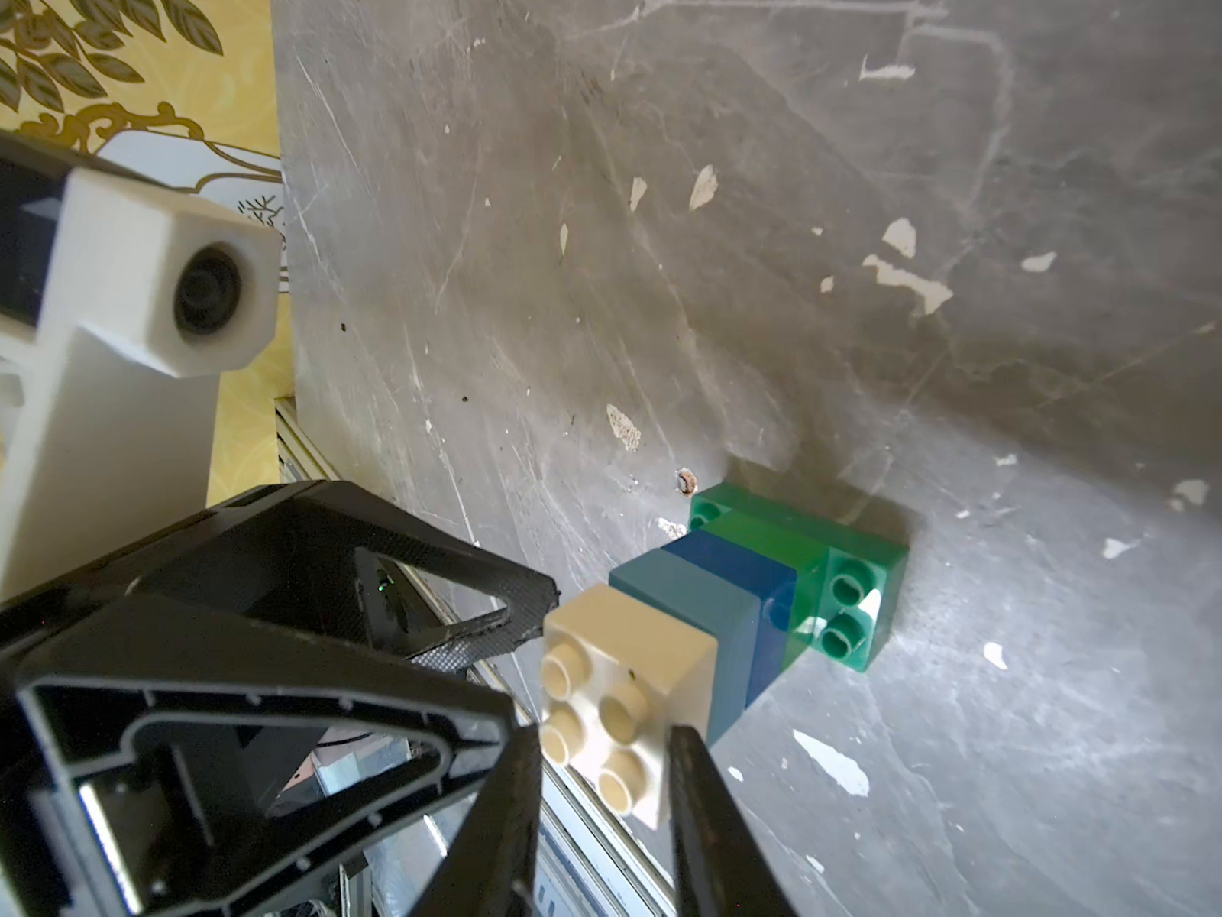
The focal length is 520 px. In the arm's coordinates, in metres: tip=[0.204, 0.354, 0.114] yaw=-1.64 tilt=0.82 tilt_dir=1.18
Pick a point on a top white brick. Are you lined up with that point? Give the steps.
Top white brick: pixel (626, 674)
Where the gripper would land if lowered straight down: (752, 636)
Offset right in the picture ≈ -0.002 m
Offset up in the picture ≈ 0.011 m (measured parallel to the ground, though from here the point appears below the landing spot)
Picture right, in the arm's axes = (cos(yaw), sin(yaw)) = (cos(-1.64), sin(-1.64)) = (-0.069, -0.998)
Picture up, in the arm's axes = (-sin(yaw), cos(yaw)) = (0.998, -0.069)
Move = offset right · picture right + offset up · picture up = -0.002 · (-0.069, -0.998) + 0.011 · (0.998, -0.069) = (0.011, 0.001) m
Goal = tip + move = (0.204, 0.354) + (0.011, 0.001) = (0.215, 0.355) m
Length of the move = √(0.011² + 0.001²) = 0.011 m
Lined up (within 0.02 m)? 0.011 < 0.02, so yes
